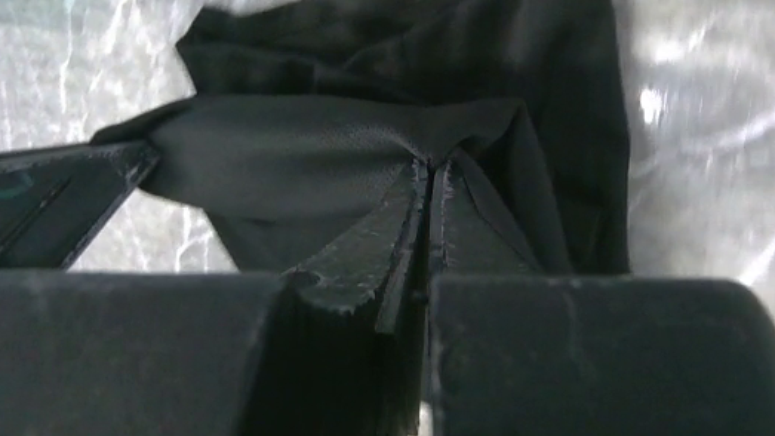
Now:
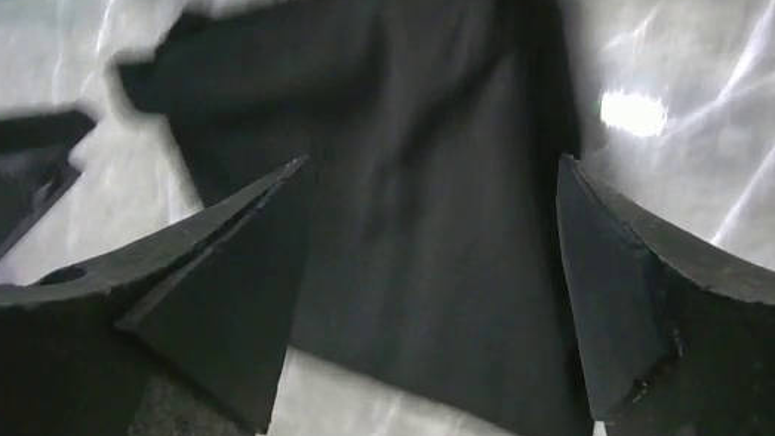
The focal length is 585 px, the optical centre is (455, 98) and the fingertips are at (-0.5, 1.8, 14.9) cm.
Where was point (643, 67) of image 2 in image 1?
[698, 76]
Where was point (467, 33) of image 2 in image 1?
[511, 39]
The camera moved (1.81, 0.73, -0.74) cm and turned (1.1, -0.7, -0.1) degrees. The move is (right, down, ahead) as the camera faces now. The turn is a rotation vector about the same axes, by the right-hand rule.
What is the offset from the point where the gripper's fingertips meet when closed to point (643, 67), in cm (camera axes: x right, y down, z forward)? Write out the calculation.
Match in image 1: (698, 76)
Lens distortion: small
Corrected for the turn = (698, 76) rotated by (-1.1, 0.7, 0.1) degrees = (706, 88)
Parallax in x = 706 - 643 = 63 px
Pixels from centre = 706 - 455 = 251 px
Depth = (focal length × move right - pixels from centre × move ahead) / parallax = (585 × 1.81 - 251 × (-0.74)) / 63 = (1058.85 - (-185.74)) / 63 = 1244.59 / 63 = 19.8 cm
Right of the camera = (x - centre x) × depth / focal length = (643 - 455) × 19.8 / 585 = 6.4 cm
Down from the camera = (y - centre y) × depth / focal length = (67 - 98) × 19.8 / 585 = -1.0 cm
Offset = (right, down, depth) - fingertips = (6.4, -1.0, 19.8) - (-0.5, 1.8, 14.9) = (6.9, -2.8, 4.9) cm
Between the fingers? no
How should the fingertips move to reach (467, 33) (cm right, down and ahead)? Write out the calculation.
Match in image 1: (511, 39)
Lens distortion: small
Corrected for the turn = (511, 39) rotated by (-1.1, 0.7, 0.1) degrees = (518, 50)
Parallax in x = 518 - 467 = 51 px
Pixels from centre = 518 - 455 = 63 px
Depth = (focal length × move right - pixels from centre × move ahead) / parallax = (585 × 1.81 - 63 × (-0.74)) / 51 = (1058.85 - (-46.62)) / 51 = 1105.47 / 51 = 21.7 cm
Right of the camera = (x - centre x) × depth / focal length = (467 - 455) × 21.7 / 585 = 0.4 cm
Down from the camera = (y - centre y) × depth / focal length = (33 - 98) × 21.7 / 585 = -2.4 cm
Offset = (right, down, depth) - fingertips = (0.4, -2.4, 21.7) - (-0.5, 1.8, 14.9) = (0.9, -4.2, 6.8) cm
Between the fingers? no
